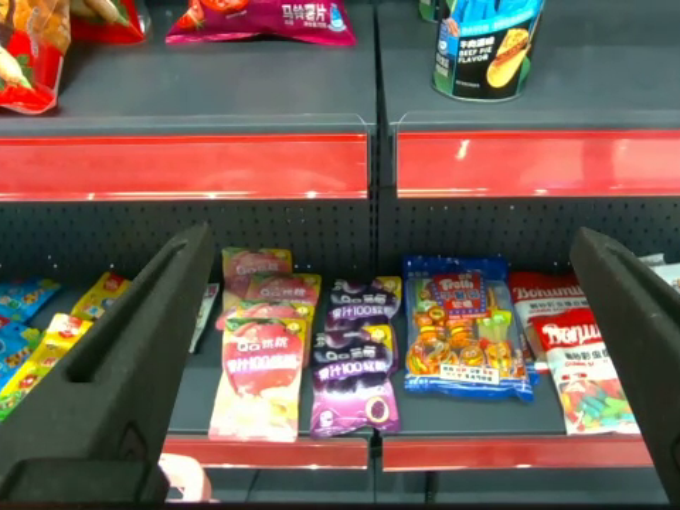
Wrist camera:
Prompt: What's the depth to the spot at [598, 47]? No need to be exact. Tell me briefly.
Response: About 369 millimetres.

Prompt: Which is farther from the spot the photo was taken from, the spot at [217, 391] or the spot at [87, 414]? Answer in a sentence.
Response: The spot at [217, 391] is further away.

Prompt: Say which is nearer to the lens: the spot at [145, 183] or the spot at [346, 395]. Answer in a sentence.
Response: That would be the spot at [145, 183].

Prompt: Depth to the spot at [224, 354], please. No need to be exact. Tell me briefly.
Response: Somewhere near 624 millimetres.

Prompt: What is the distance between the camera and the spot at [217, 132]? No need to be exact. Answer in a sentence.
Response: It's about 286 millimetres away.

